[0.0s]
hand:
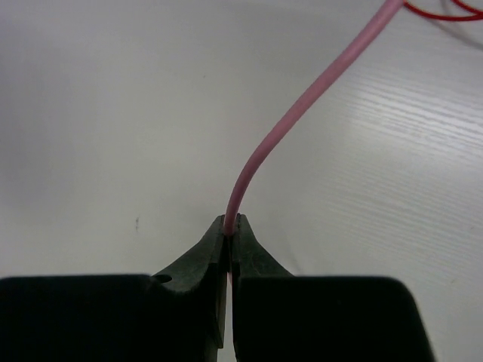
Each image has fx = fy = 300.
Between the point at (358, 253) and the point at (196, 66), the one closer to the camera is the point at (358, 253).
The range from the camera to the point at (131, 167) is 10.7 inches.
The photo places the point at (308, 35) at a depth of 8.7 inches.
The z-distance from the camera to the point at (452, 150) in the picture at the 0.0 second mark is 7.7 inches.
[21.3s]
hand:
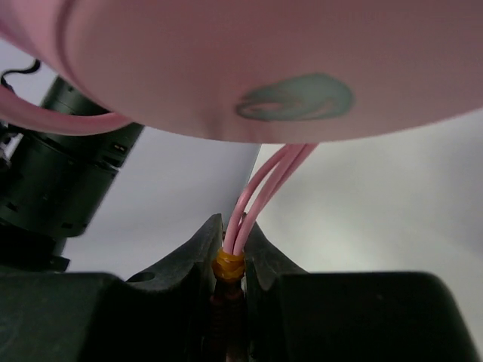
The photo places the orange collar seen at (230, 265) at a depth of 3.9 inches.
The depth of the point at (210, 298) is 3.8 inches.
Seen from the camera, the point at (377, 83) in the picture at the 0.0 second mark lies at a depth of 8.2 inches.
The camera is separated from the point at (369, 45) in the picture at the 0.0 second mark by 8.3 inches.
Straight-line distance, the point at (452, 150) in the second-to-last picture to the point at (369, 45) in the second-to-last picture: 3.6 inches.
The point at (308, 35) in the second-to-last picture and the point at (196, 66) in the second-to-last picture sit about 3.7 inches from each other.
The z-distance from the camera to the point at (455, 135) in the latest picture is 9.0 inches.
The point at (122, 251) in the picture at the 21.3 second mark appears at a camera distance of 23.9 inches.
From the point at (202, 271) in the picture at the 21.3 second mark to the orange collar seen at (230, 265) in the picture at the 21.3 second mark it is 0.7 inches.
